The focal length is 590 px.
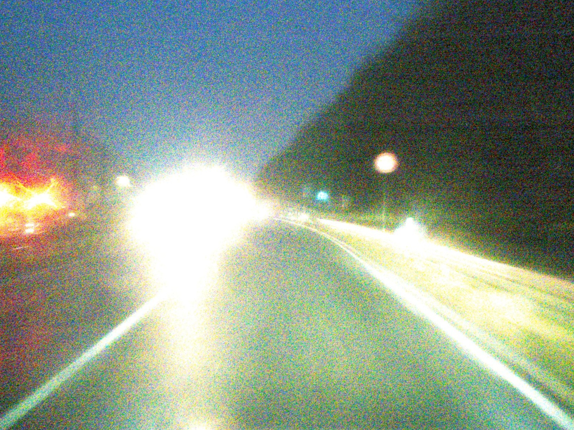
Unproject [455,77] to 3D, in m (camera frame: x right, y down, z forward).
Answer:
(5.22, -4.09, 18.08)

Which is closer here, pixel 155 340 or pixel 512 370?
pixel 512 370

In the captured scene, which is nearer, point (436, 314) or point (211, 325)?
point (211, 325)

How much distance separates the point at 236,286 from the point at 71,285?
3394mm

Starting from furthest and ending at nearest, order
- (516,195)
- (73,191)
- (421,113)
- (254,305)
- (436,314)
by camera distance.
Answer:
1. (73,191)
2. (516,195)
3. (421,113)
4. (254,305)
5. (436,314)

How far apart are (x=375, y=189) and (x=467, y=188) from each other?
8.02 meters

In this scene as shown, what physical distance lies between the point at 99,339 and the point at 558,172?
14.0 meters

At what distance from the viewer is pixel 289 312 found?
28.2ft

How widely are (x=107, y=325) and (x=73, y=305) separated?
2231mm

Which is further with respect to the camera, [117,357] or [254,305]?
[254,305]

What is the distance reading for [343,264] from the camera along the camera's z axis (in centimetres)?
1922

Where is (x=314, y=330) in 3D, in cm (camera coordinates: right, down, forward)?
(36, 140, 748)

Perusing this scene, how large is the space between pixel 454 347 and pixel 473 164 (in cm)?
1705

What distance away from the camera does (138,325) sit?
7870mm

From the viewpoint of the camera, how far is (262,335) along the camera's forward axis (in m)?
7.31

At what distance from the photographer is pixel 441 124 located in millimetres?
18654

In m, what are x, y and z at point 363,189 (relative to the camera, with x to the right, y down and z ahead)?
(2.51, -0.78, 19.15)

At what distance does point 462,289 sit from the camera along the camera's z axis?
30.9ft

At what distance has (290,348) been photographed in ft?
21.4

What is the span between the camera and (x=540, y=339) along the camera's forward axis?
6.00 meters

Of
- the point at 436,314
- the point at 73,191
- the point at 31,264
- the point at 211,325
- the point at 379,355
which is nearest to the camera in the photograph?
the point at 379,355

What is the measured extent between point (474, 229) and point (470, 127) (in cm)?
369

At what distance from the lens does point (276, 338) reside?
7208 millimetres
